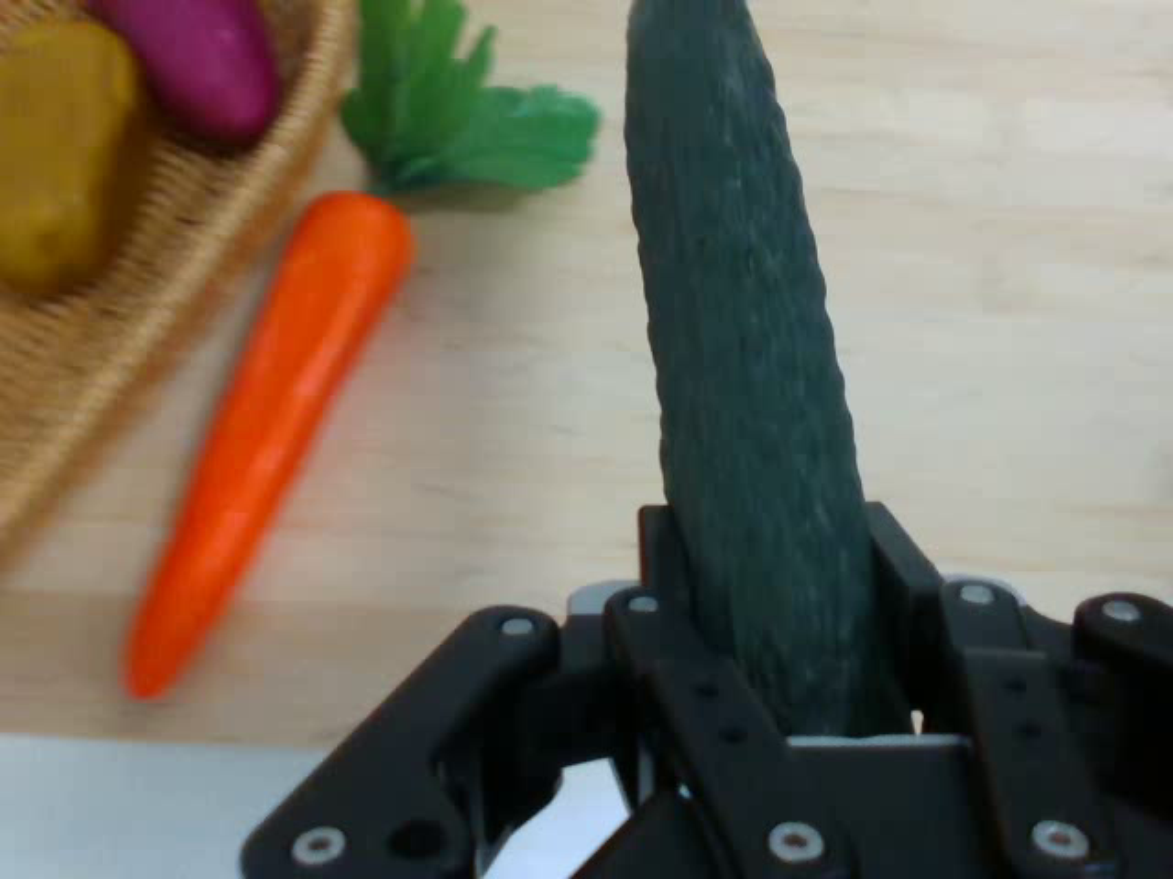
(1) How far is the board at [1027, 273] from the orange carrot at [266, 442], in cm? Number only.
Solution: 28.6
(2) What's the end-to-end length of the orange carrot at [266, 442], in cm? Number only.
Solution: 17.6
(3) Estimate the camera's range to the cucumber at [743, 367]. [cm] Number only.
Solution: 17.3
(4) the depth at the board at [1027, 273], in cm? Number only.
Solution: 42.5
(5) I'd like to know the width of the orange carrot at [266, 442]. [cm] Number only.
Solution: 3.2
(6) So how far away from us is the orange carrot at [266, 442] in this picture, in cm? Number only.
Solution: 35.5
